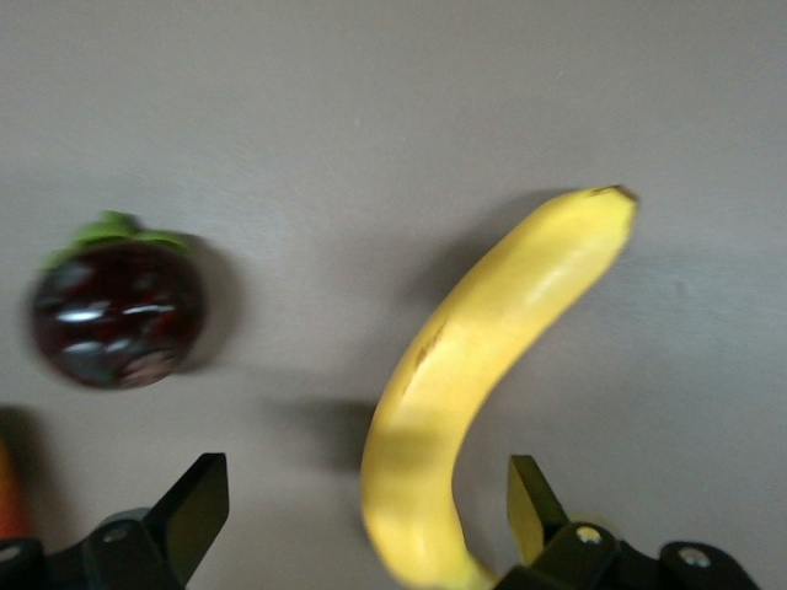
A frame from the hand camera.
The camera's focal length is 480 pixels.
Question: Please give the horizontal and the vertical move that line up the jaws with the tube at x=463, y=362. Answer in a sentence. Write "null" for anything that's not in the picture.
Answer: null

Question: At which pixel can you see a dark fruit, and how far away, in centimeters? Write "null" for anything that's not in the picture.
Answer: x=117, y=312, 16.2 cm

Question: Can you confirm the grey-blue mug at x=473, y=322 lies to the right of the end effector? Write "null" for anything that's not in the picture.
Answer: null

